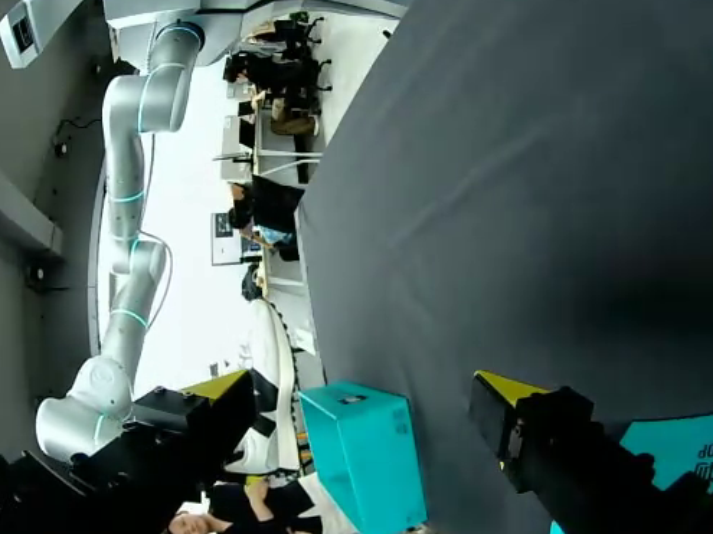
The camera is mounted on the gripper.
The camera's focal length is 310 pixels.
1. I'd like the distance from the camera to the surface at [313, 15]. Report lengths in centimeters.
Close to 321.8 centimeters.
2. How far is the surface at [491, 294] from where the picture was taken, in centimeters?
About 33.4 centimeters from the camera.
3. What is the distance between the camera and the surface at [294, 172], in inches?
The depth is 136.8 inches.
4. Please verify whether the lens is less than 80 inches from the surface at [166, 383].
No
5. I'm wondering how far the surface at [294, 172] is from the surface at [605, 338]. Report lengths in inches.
That's roughly 142.5 inches.
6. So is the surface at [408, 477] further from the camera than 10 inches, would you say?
Yes
